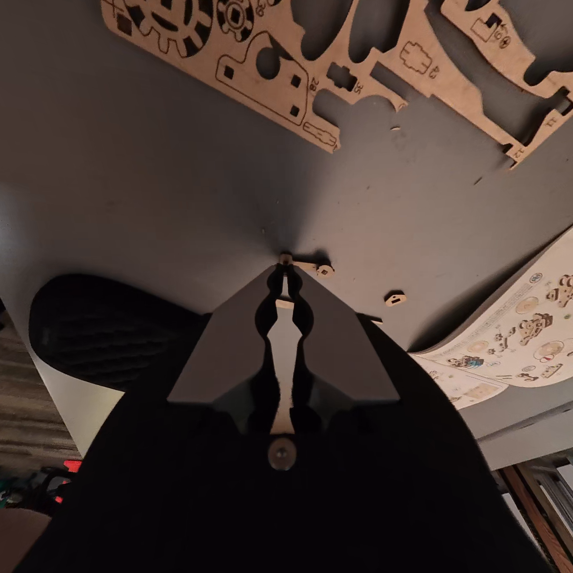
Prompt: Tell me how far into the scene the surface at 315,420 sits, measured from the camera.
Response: 6.7 inches

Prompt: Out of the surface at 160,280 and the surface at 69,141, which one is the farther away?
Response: the surface at 160,280

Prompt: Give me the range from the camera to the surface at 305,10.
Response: 3.4 inches

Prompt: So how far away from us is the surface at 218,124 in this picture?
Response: 4.4 inches

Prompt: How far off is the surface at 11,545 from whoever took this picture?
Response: 5.7 inches

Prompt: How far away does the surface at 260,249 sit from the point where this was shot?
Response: 6.1 inches

